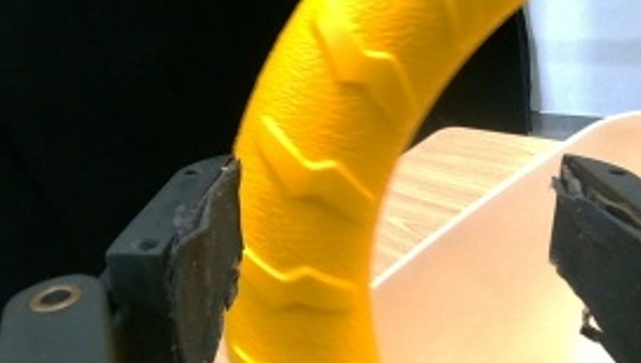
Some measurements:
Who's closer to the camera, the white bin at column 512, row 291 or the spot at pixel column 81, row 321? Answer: The spot at pixel column 81, row 321.
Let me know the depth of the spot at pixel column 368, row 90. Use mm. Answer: 114 mm.
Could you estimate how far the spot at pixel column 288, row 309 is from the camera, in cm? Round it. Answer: 13 cm.
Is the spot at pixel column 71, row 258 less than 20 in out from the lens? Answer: Nope.
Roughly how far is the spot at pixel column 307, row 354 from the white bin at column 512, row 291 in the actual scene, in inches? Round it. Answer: 6 in.
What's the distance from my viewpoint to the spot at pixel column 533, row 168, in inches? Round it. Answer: 10 in.
